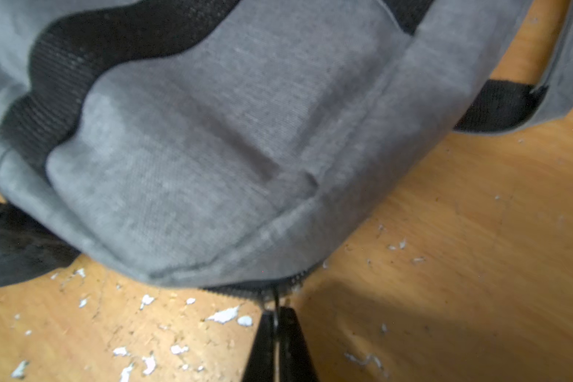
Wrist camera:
fingertip move to the zippered laptop bag near (200, 136): Left: 2.0 centimeters, then up: 6.7 centimeters, then forward: 0.8 centimeters.
